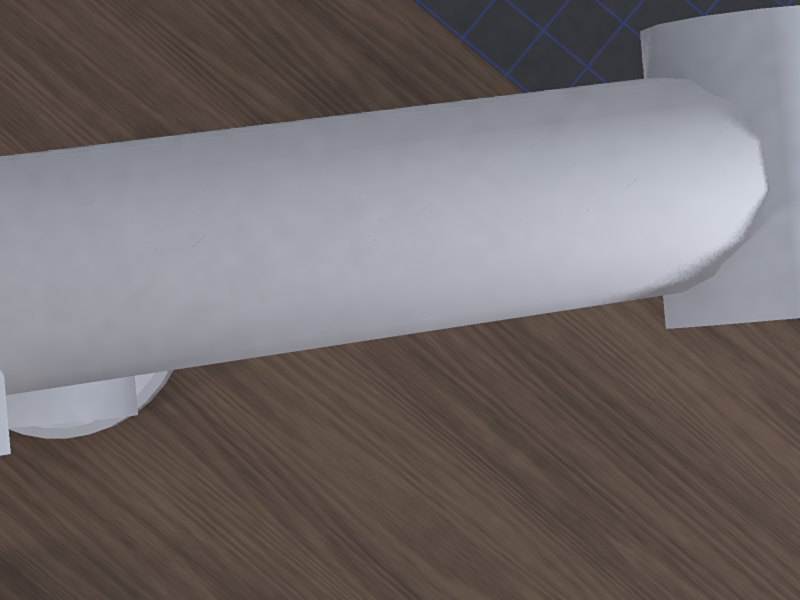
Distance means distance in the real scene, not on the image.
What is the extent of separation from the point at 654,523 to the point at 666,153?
1.513ft

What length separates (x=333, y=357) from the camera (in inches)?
49.89

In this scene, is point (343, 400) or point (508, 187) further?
point (343, 400)

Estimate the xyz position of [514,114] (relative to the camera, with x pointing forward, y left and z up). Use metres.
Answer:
(0.819, -0.029, 0.046)

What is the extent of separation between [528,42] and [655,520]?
66.7 cm

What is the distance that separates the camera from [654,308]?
126.7cm

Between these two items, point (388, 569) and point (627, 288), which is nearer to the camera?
point (627, 288)

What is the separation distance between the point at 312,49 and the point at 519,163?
469 mm

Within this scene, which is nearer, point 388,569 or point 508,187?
point 508,187

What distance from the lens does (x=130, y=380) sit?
1117 millimetres

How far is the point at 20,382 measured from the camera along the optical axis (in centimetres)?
76.9

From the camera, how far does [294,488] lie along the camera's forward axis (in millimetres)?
1267

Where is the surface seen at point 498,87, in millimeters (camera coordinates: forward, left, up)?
(1268, -38, 82)

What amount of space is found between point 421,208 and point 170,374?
1.567 ft

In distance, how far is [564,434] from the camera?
1.27 metres

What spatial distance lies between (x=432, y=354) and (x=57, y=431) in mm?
148

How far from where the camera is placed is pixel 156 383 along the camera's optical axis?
1.24m

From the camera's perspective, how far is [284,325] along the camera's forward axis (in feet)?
2.59

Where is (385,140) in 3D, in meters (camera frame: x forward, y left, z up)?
(0.801, 0.004, 0.039)

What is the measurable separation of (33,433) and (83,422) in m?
0.02

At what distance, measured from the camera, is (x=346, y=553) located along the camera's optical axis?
4.155 ft
